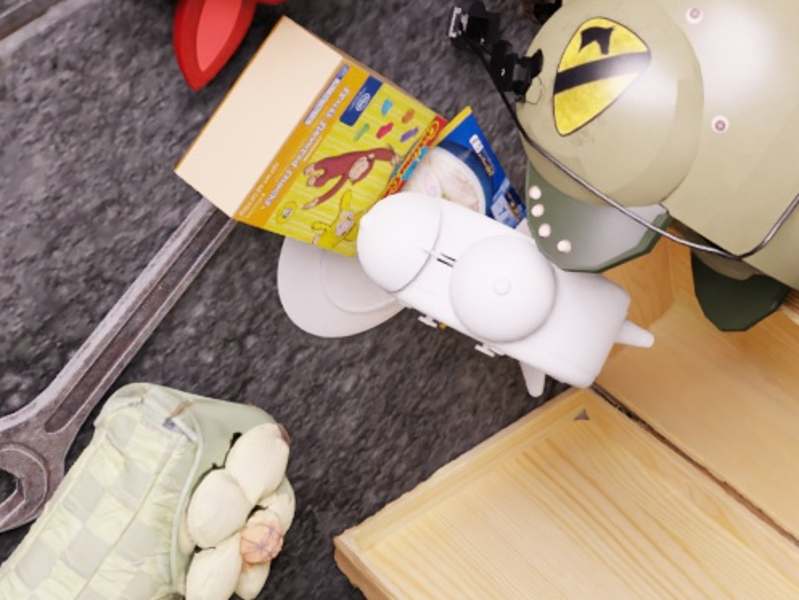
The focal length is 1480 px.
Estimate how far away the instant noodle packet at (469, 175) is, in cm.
85.8
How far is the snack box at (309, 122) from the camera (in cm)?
73.4
